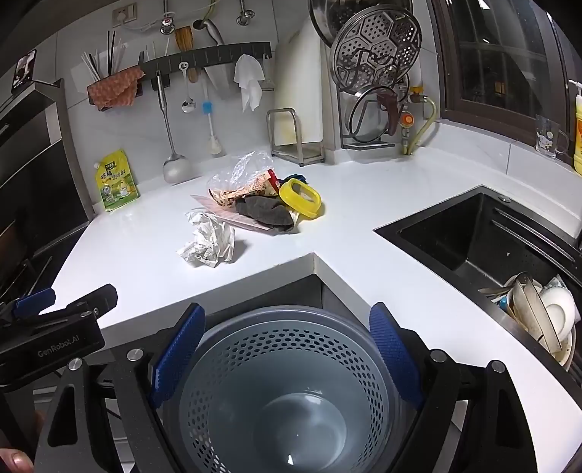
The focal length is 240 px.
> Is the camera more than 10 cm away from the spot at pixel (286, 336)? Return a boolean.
true
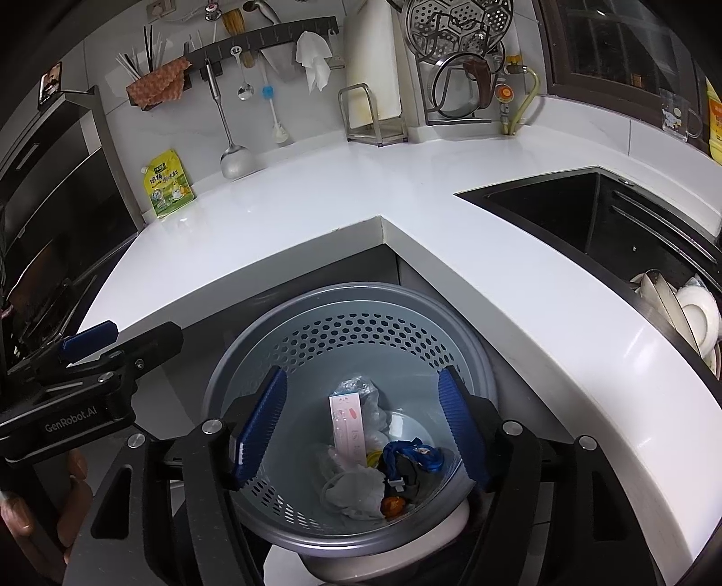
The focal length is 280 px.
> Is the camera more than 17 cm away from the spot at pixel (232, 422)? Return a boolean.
false
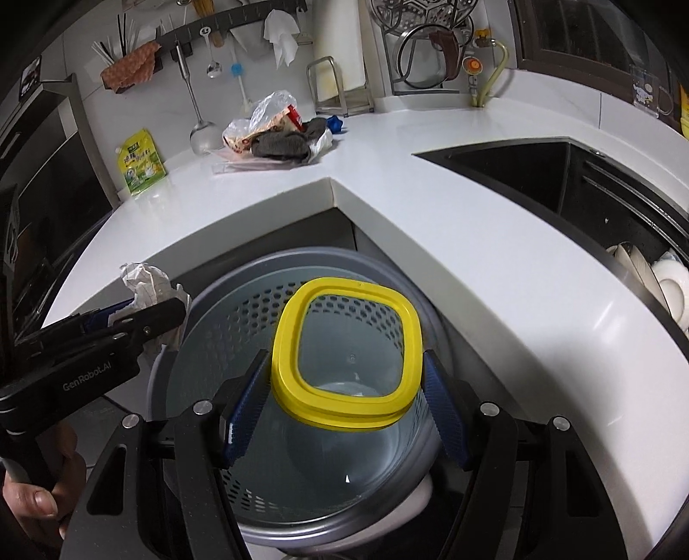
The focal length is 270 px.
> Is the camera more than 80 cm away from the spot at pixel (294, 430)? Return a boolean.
false
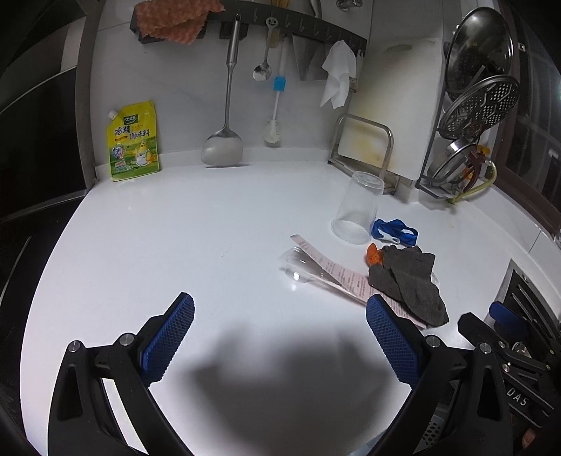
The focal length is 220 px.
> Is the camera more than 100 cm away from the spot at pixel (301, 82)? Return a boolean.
false
